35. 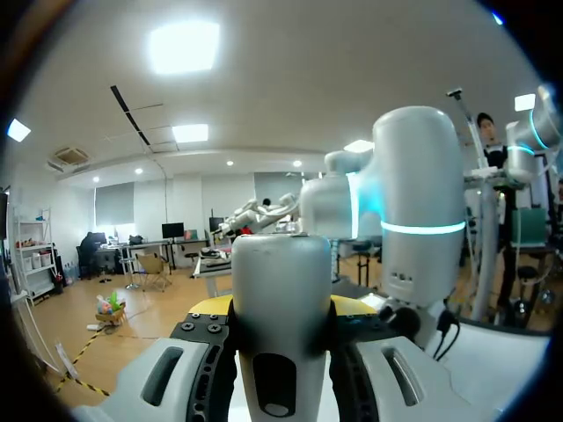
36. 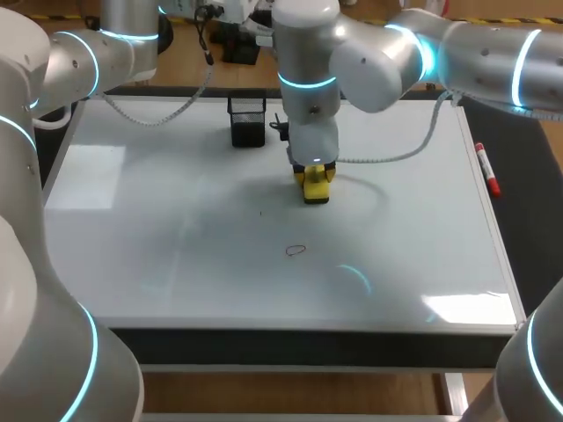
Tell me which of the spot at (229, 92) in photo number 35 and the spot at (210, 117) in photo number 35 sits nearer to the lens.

the spot at (229, 92) in photo number 35

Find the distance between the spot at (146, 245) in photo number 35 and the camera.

3.48m

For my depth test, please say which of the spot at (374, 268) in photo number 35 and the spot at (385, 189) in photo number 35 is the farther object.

the spot at (374, 268) in photo number 35

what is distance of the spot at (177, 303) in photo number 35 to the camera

2.16m

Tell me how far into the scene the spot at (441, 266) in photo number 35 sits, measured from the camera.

0.12m

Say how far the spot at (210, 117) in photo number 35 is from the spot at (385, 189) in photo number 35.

2.85m

